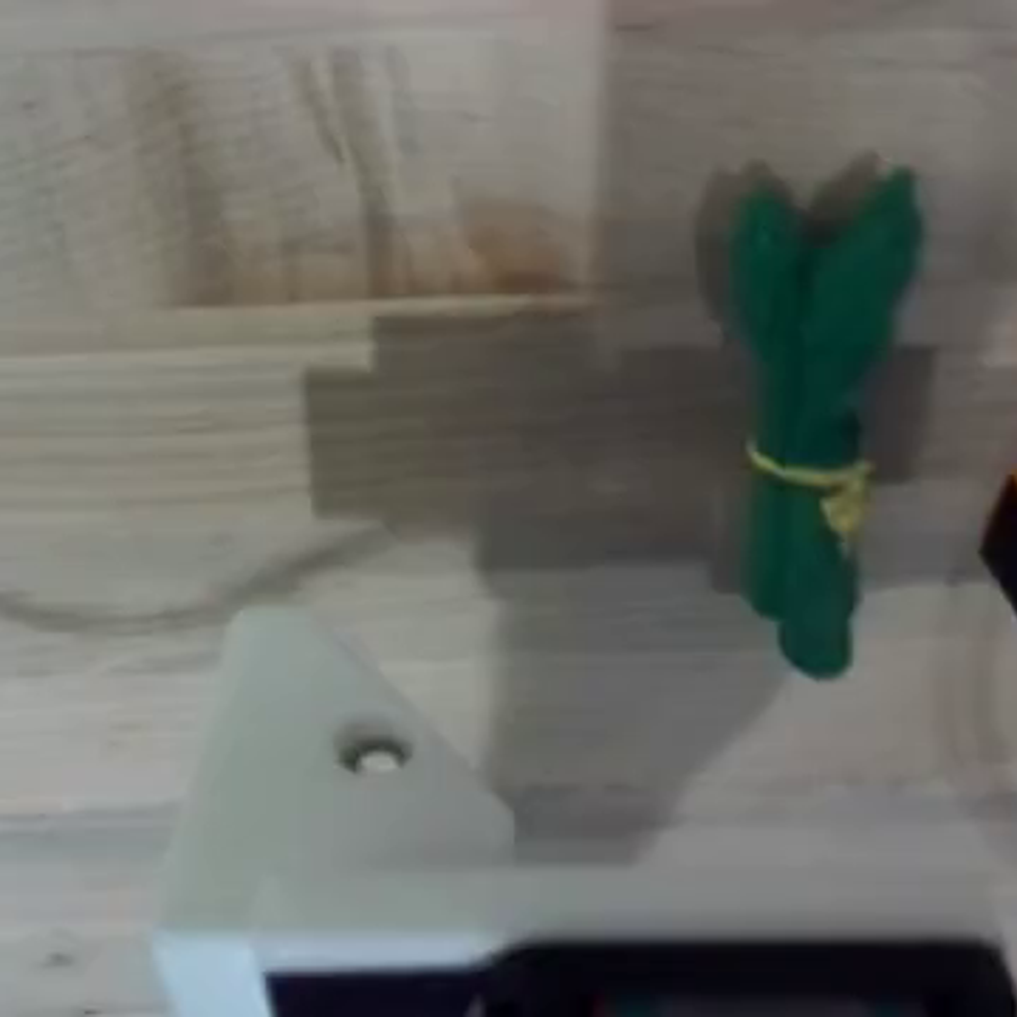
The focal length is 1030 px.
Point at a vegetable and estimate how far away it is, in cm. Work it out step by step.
Location: (815, 425)
Endpoints: (826, 227), (826, 676)
Apparent size = 676 − 227 = 449 px
True size ≈ 9.8 cm
Depth = focal length × true size ÷ apparent size = 1030 × 9.8 ÷ 449 = 22.5 cm
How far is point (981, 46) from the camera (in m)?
0.199
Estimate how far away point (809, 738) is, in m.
0.268
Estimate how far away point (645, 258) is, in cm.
21.3
